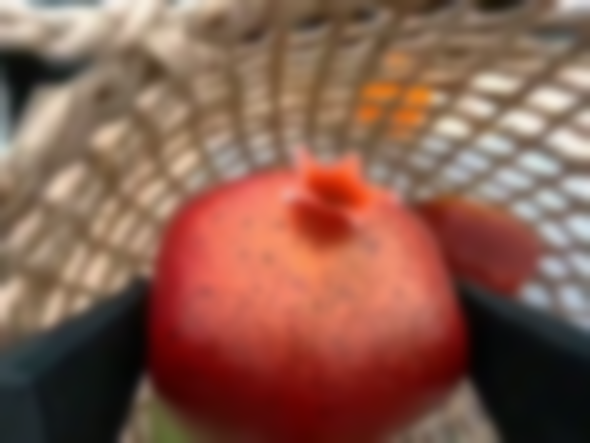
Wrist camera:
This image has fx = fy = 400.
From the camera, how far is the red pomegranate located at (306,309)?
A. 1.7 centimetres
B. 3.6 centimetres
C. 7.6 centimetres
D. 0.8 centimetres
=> C
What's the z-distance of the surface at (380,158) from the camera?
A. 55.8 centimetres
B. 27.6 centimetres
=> B
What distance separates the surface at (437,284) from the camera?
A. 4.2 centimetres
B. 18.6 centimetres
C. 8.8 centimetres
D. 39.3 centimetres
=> C
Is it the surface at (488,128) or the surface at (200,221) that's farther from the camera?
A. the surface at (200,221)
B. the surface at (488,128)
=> B
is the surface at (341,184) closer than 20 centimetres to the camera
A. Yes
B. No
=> A
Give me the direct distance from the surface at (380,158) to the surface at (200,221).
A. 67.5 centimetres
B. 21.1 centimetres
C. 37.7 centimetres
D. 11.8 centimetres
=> B
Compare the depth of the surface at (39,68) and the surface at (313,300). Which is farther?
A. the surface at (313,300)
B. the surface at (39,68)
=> B
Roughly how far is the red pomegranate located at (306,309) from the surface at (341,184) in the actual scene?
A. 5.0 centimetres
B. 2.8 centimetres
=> B
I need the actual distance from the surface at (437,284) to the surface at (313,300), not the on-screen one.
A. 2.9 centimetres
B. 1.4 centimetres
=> A
